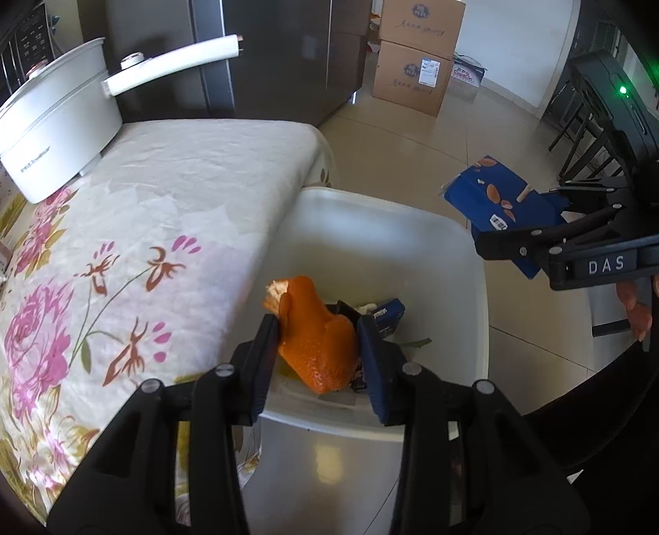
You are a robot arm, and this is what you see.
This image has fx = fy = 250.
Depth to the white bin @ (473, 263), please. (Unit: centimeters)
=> Looks like 22.8 cm.
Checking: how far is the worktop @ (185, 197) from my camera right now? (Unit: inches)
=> Looks like 7.4 in.
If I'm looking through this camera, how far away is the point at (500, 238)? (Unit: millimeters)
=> It's about 123 mm away.
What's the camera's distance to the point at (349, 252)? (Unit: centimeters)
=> 33.3 cm.
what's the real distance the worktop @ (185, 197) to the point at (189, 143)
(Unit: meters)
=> That's roughly 0.099 m.
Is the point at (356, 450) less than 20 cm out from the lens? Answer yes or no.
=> No.
